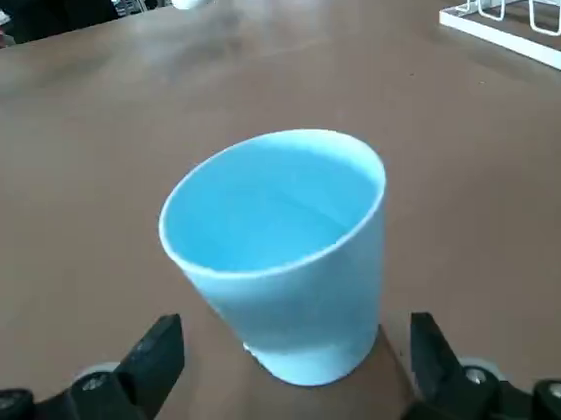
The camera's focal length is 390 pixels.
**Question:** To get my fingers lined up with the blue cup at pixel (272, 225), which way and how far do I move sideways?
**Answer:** Something like 12 mm left.

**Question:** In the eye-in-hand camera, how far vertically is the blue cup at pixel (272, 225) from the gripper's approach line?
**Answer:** Offset is 34 mm up.

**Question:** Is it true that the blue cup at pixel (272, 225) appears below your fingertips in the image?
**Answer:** No.

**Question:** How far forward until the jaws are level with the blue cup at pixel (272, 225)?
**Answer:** I'd say 15 mm.

